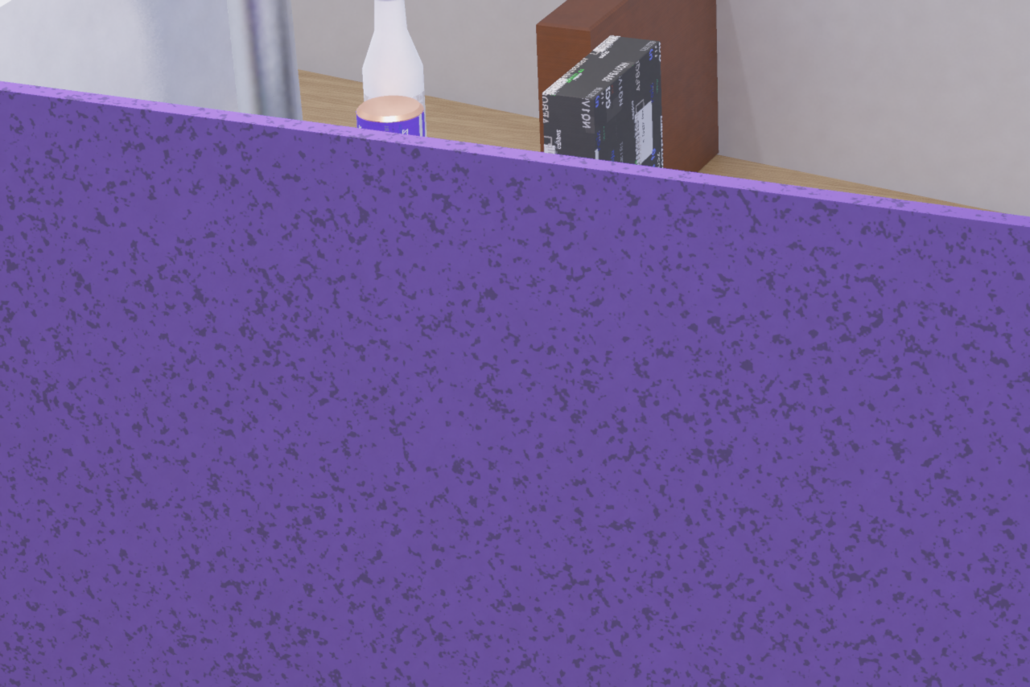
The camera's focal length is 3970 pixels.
- Please report the distance between the lens and point (281, 24).
- 4.17 m
- How long would a straight line from point (259, 59) to point (286, 60) be?
- 0.03 m
- distance camera point (795, 458)
- 3.22 m
- Which sits closer to the camera, point (809, 185) or point (259, 59), in this frame?
- point (259, 59)
- Tell me which of point (668, 164) and point (286, 60) sits nearer to the lens.
- point (286, 60)
- Distance of point (795, 458) relative to point (668, 164)?
- 3.29 m
